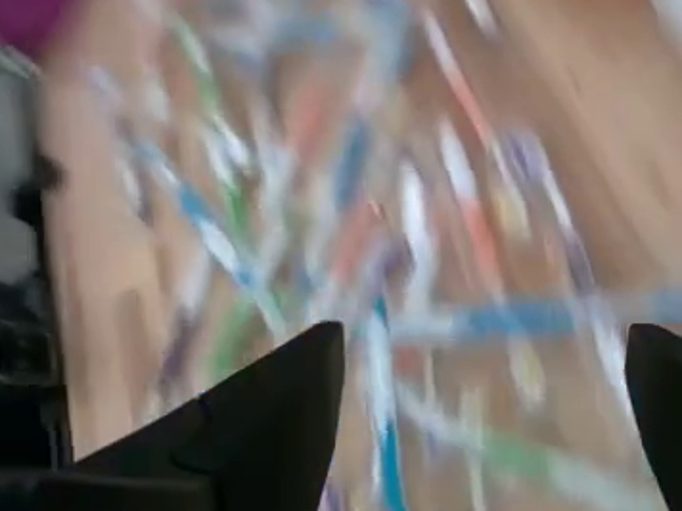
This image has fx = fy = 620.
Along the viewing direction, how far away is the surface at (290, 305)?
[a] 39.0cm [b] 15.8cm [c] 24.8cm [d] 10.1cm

[a] 39.0cm

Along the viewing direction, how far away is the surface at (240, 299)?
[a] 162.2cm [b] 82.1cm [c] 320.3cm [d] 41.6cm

[d] 41.6cm

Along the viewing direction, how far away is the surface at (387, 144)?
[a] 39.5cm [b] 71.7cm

[a] 39.5cm

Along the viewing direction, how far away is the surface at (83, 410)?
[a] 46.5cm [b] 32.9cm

[a] 46.5cm

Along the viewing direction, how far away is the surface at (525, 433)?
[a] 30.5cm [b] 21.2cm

[a] 30.5cm

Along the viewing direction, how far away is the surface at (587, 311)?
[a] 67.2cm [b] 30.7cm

[b] 30.7cm

